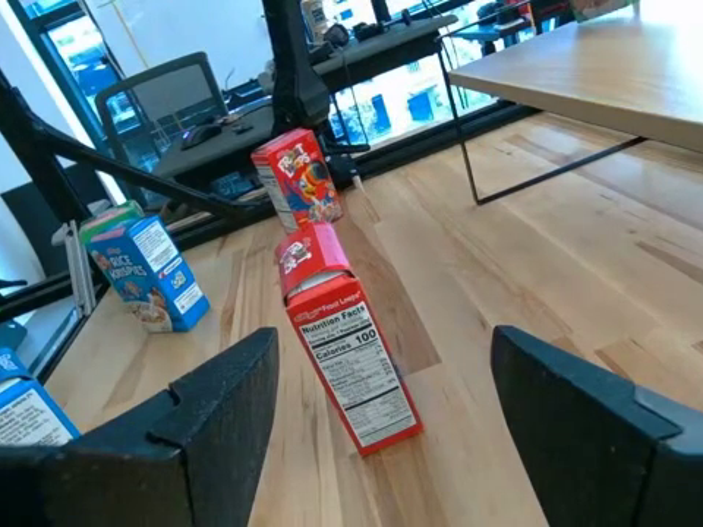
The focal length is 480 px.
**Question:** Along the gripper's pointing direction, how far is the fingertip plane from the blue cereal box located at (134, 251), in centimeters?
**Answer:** 34.6

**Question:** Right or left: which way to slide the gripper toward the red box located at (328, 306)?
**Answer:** left

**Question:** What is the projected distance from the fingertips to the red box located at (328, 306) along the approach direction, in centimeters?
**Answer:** 11.7

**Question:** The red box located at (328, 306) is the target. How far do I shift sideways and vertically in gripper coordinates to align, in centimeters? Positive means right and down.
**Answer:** (-2.0, 4.6)

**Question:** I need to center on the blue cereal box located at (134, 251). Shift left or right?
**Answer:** left

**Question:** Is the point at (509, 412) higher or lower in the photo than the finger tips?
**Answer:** lower

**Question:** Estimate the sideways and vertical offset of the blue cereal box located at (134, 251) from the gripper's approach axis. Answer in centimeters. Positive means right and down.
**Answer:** (-22.1, 9.6)

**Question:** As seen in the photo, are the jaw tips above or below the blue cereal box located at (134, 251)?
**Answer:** below

